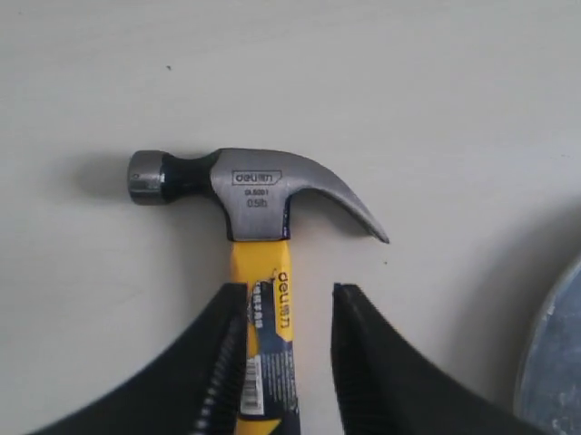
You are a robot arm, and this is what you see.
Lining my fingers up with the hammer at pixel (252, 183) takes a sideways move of 16 mm to the left.
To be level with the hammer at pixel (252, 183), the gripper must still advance 72 mm.
